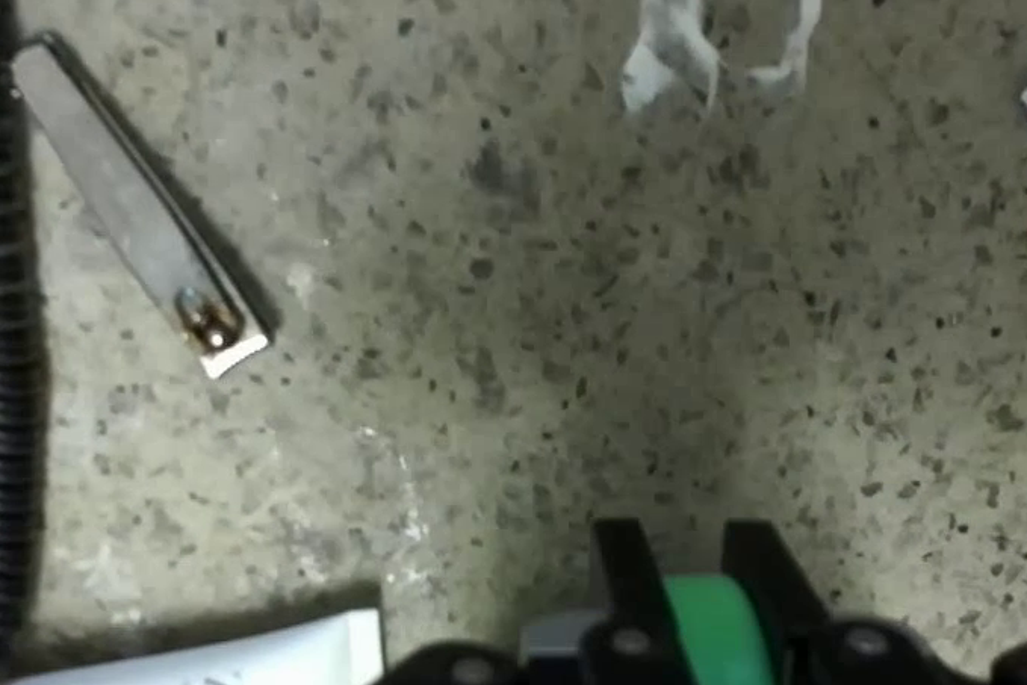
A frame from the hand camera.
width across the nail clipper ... 12 millimeters
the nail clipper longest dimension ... 58 millimeters
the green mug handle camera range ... 142 millimeters
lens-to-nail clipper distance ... 177 millimeters
